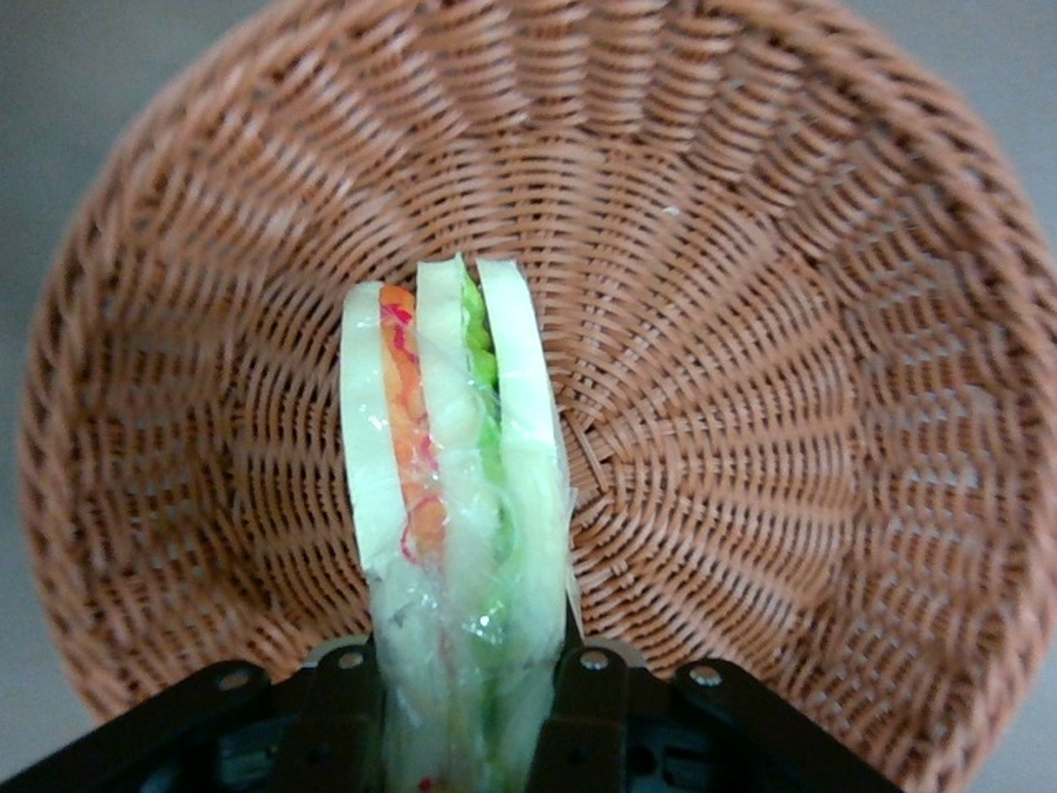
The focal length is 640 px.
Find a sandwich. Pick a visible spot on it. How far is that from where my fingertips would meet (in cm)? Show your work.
Where the fingertips would meet: pixel (485, 610), depth ≈ 16.3 cm
Sandwich: pixel (446, 498), depth ≈ 14.1 cm
Ahead = object depth − fingertip depth = 14.1 − 16.3 = -2.2 cm
Right of the fingertips ≈ -0.7 cm
Down from the fingertips ≈ -3.2 cm
Distance = √(ahead² + right² + down²) = √((-2.2)² + (-0.7)² + (-3.2)²) = 3.9 cm
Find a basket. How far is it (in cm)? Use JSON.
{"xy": [791, 329], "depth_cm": 21.0}
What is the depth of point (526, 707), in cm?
12.6
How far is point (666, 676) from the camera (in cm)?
22.5
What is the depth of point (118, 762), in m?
0.091
